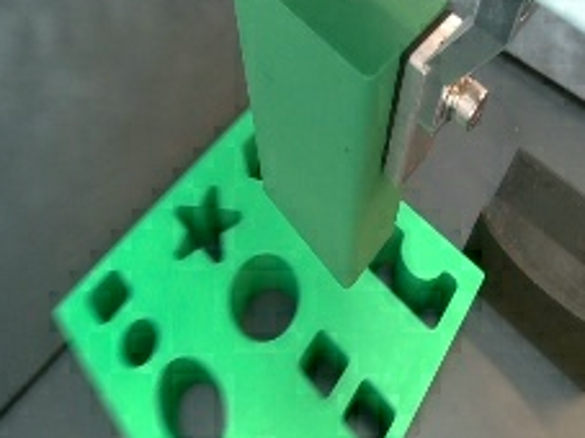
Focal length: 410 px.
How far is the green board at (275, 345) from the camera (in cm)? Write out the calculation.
Actual size ≈ 24.0 cm
Edges: (110, 252), (410, 422)
Size in pixels = sqrt((410 - 110)^2 + (422 - 252)^2) = 345 px
Depth = focal length * actual size / size in pixels = 410 * 24.0 / 345 = 28.5 cm
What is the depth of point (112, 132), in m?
0.345
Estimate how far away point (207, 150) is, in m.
0.391
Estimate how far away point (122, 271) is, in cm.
30.9
